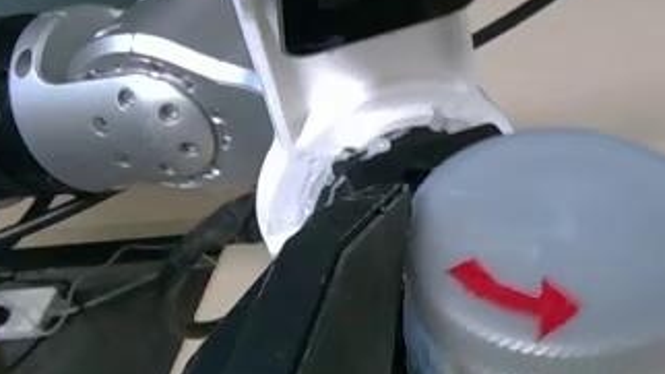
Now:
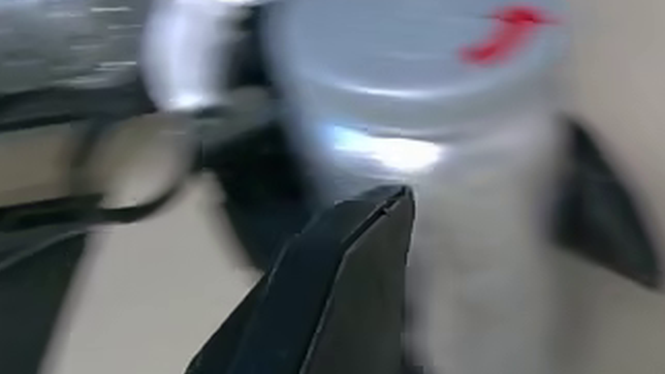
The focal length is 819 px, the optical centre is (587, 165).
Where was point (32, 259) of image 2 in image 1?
[130, 295]
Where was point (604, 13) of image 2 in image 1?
out of view
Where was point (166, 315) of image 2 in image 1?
out of view
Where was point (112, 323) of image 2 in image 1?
out of view
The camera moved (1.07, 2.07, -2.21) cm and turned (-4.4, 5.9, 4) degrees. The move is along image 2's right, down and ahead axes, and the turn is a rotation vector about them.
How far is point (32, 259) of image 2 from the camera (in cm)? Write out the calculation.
Same point in image 1: (130, 295)
Lens distortion: too large to triangulate
Estimated depth ≈ 132.9 cm
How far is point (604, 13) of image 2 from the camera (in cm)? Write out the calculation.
Same point in image 1: out of view, so can't triangulate
Estimated depth ≈ 46.7 cm
